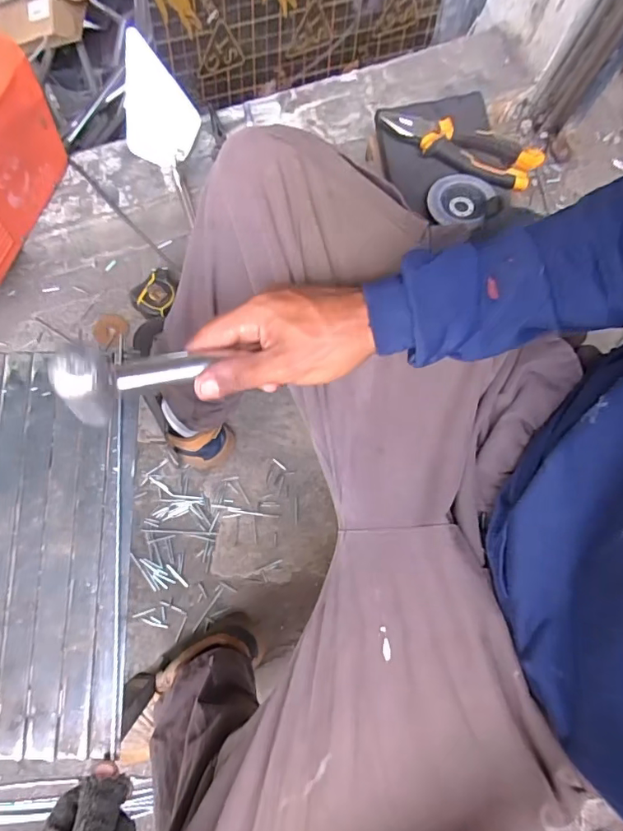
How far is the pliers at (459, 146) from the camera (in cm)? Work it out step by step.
Edges: (375, 114), (533, 174)
True span across the line of sight ≈ 20.7 cm
Span in pixels = √((533 − 375)² + (174 − 114)²) = 169 px
Focal length ≈ 490 px
Depth = focal length × true span / span in pixels = 490 × 20.7 / 169 = 60.0 cm
